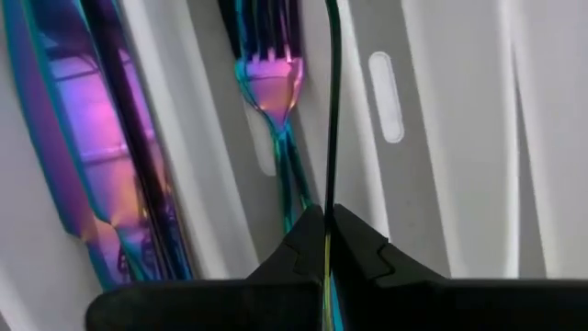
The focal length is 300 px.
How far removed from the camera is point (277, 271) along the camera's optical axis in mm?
61

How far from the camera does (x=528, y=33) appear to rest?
15.3cm

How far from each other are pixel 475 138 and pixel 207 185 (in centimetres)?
13.6

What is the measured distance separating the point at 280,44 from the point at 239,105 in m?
0.03

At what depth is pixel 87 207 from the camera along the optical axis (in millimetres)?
114

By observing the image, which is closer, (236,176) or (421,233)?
(236,176)

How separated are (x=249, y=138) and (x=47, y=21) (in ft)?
0.27

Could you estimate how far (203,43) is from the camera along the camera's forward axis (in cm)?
12.3

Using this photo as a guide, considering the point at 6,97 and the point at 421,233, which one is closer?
the point at 6,97

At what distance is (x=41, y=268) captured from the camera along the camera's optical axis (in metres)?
0.11

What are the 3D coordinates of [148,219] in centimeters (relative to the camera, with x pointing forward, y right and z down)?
(11.8, -5.9, 2.0)

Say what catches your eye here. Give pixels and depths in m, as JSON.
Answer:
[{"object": "slim utensil", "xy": [332, 109], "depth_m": 0.137}]

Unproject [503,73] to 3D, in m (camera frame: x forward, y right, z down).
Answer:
(0.153, 0.107, -0.049)

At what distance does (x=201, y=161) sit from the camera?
128 millimetres

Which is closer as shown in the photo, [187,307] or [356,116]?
[187,307]

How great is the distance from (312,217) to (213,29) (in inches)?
3.48

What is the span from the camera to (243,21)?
12.0 centimetres

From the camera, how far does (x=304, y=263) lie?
6.5 cm
